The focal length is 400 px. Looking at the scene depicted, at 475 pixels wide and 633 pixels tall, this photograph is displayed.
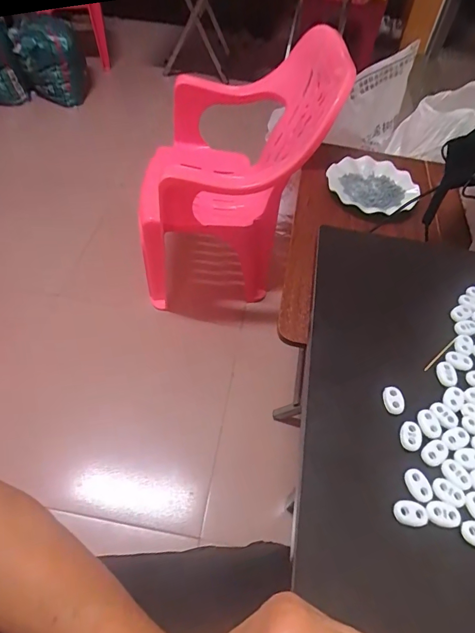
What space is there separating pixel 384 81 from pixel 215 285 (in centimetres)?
81.3

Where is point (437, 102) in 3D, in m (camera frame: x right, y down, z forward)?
(0.555, -0.595, 1.118)

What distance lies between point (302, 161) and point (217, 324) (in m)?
0.607

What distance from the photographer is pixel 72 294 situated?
1.554 metres

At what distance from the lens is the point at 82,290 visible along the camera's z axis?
5.095 feet

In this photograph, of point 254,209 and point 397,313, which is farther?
point 254,209

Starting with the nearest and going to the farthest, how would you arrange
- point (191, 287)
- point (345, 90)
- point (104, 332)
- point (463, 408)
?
point (463, 408) < point (345, 90) < point (191, 287) < point (104, 332)

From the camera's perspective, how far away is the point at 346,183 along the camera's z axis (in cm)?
86.7

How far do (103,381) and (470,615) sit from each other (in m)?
1.641

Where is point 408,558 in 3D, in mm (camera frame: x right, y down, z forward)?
(114, 161, 268)

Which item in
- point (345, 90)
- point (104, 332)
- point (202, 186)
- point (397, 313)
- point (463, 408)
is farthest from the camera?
point (104, 332)

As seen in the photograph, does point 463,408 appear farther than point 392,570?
Yes

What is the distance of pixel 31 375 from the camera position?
1729 millimetres

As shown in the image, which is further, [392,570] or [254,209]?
[254,209]

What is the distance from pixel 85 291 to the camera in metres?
1.548

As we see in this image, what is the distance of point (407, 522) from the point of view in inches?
10.81

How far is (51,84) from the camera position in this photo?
2.323 metres

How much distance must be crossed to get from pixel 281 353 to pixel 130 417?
879mm

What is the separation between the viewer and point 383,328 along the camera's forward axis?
25.40 inches

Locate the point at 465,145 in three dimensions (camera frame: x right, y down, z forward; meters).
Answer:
(0.405, -0.303, 0.713)

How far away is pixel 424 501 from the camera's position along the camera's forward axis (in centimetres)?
28.1

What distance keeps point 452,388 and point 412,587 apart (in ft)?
0.501

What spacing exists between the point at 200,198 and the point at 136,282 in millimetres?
590
